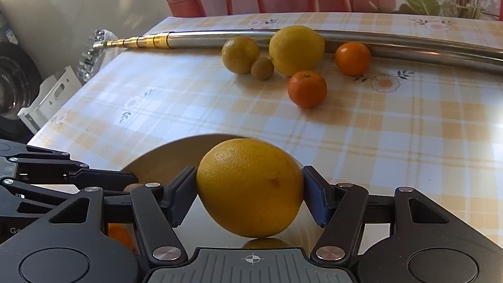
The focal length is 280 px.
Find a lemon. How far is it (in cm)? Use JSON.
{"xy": [248, 183], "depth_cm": 11.6}
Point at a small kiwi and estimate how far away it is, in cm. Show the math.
Position in the image: (263, 69)
Endpoints: (262, 57), (262, 80)
Size in pixels = 80 − 57 = 23 px
Physical size ≈ 2.6 cm
Depth = focal length × physical size ÷ size in pixels = 280 × 2.6 ÷ 23 = 31.7 cm
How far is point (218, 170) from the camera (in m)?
0.12
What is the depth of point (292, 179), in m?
0.12
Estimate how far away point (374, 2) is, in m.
0.64
